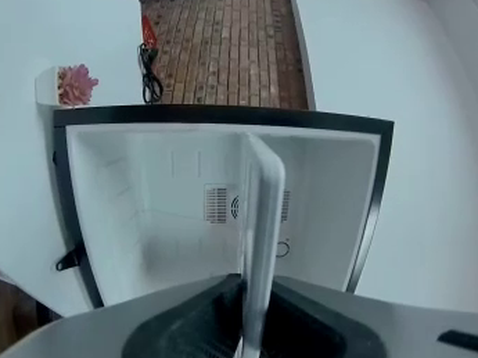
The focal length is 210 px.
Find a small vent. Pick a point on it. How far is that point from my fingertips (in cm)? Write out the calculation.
Where the fingertips would meet: at (261, 272), depth ≈ 11.0 cm
Small vent: at (215, 194), depth ≈ 46.8 cm
Ahead = object depth - fingertip depth = 46.8 - 11.0 = 35.8 cm
Right of the fingertips ≈ -8.0 cm
Down from the fingertips ≈ -1.1 cm
Distance = √(ahead² + right² + down²) = √(35.8² + (-8.0)² + (-1.1)²) = 36.7 cm
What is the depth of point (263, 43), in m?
1.210
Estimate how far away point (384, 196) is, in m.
0.900
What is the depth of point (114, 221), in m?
0.331
